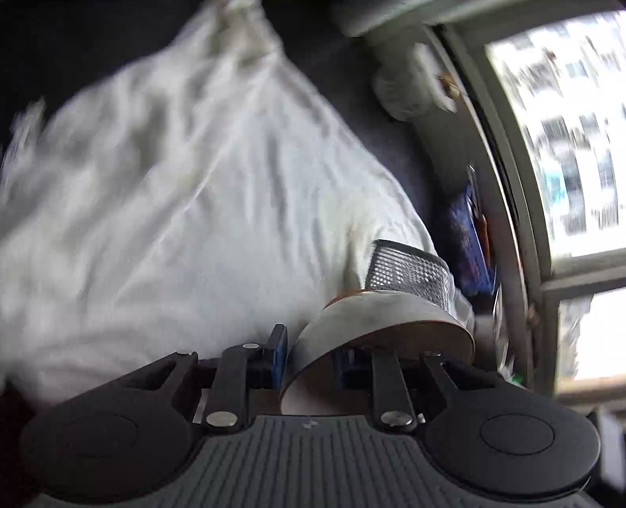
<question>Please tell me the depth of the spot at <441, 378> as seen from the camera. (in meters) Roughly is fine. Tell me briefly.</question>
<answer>The estimated depth of the spot at <441, 378> from the camera is 0.07 meters.</answer>
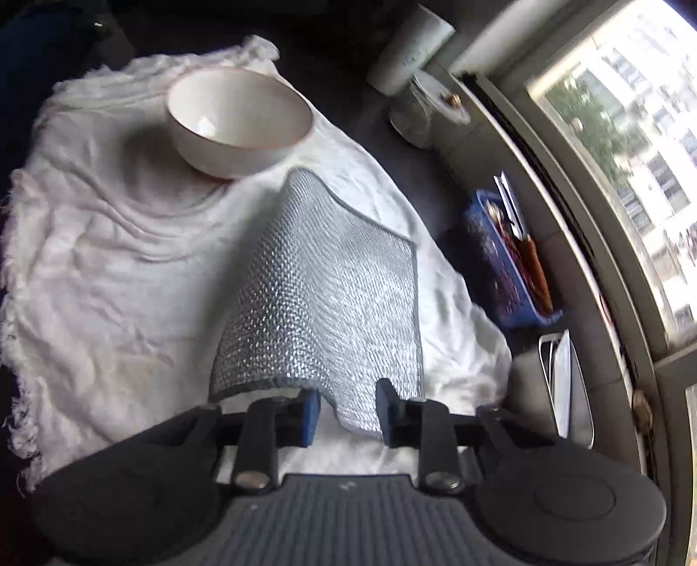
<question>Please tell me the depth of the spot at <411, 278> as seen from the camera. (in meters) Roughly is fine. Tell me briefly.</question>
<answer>The estimated depth of the spot at <411, 278> from the camera is 0.29 meters.</answer>
